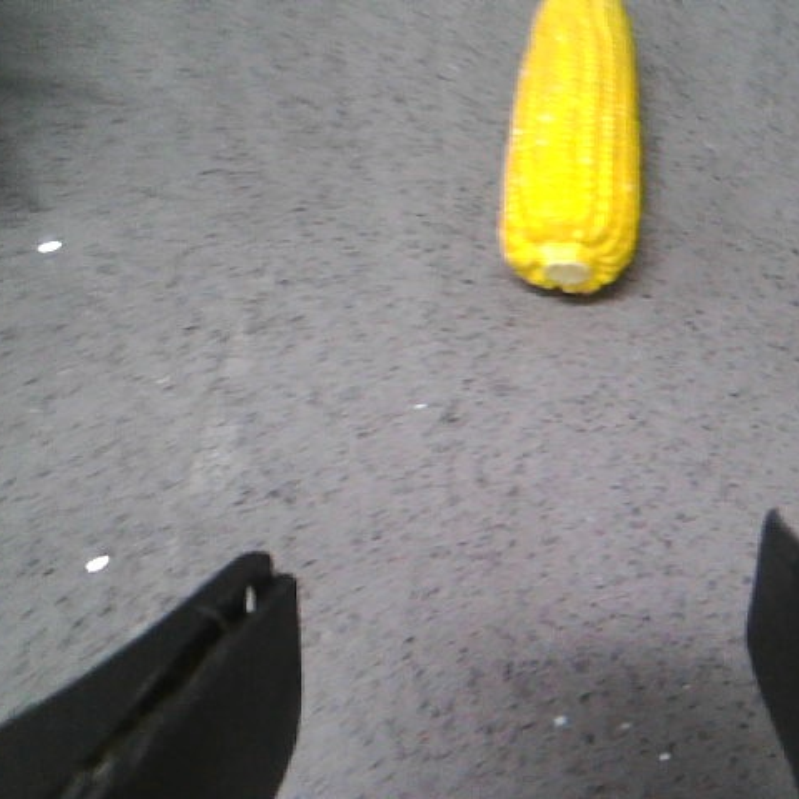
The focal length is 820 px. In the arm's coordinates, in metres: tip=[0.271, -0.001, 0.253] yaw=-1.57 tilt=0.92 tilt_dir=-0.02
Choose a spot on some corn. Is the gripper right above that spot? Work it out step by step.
Corn: at (570, 187)
Going straight down, the gripper lands at: (515, 758)
Gap right in the image ≈ 0.023 m
Gap up in the image ≈ 0.178 m
Image right, in the arm's axes = (cos(yaw), sin(yaw)) = (cos(-1.57), sin(-1.57)) = (0.001, -1.000)
Image up, in the arm's axes = (-sin(yaw), cos(yaw)) = (1.000, 0.001)
Move = gap right × image right + gap up × image up = 0.023 × (0.001, -1.000) + 0.178 × (1.000, 0.001) = (0.178, -0.023) m
Goal = tip + move = (0.271, -0.001) + (0.178, -0.023) = (0.449, -0.024) m
Distance to move = √(0.178² + (-0.023)²) = 0.179 m
Lined up (within 0.02 m)? 0.179 ≥ 0.02, so no
